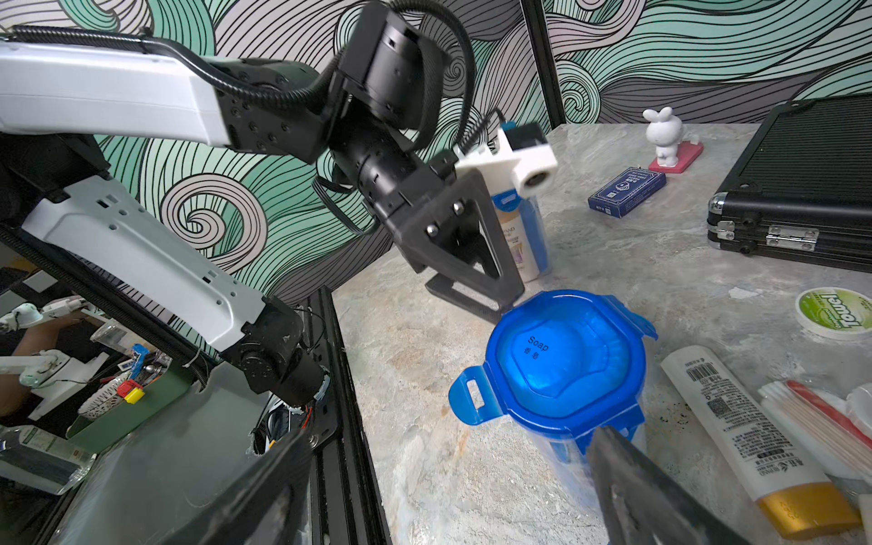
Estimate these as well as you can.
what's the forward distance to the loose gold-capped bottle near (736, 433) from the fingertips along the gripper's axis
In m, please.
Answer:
0.082 m
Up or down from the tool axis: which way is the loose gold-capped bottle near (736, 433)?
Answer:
down
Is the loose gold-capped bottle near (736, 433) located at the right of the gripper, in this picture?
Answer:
yep
